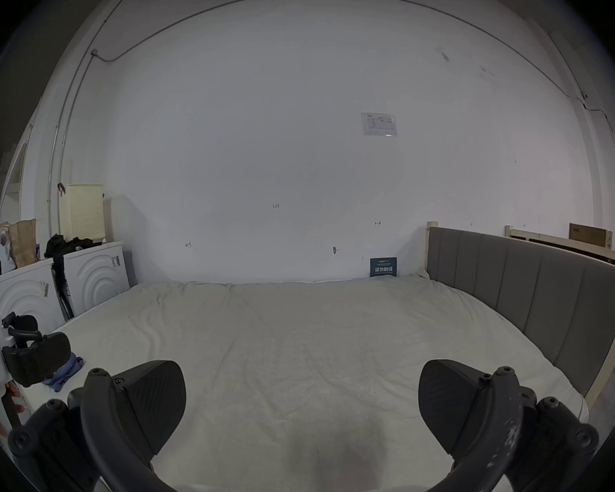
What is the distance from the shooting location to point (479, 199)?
1144 mm

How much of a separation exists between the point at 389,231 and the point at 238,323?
987 mm

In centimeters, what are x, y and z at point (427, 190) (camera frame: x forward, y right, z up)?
(116.5, 76.6, 36.2)

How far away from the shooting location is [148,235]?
128.2 cm

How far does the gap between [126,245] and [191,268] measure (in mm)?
720

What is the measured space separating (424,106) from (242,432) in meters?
1.804

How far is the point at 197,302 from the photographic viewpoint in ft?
2.916

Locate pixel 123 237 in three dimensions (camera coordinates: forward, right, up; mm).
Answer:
(1293, -1531, 107)

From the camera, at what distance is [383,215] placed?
1.201m

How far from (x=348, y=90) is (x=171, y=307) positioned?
5.261ft

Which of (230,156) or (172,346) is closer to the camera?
(172,346)

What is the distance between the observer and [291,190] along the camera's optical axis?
1.205 metres

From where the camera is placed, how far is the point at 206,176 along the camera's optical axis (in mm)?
1211

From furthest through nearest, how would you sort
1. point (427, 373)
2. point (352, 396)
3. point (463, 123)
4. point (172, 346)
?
point (463, 123) > point (172, 346) > point (352, 396) > point (427, 373)

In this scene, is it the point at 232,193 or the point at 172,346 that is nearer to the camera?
the point at 172,346

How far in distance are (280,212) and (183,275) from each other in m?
0.823

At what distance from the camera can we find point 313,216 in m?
1.219

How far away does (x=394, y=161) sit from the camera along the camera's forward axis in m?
1.153

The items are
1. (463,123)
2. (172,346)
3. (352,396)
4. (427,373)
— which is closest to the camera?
(427,373)

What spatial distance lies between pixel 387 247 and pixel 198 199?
1.248m

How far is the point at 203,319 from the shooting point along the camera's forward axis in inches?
28.73

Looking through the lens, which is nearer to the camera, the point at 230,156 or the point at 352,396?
the point at 352,396

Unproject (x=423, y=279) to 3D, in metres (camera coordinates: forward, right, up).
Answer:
(1.032, 0.642, -0.179)
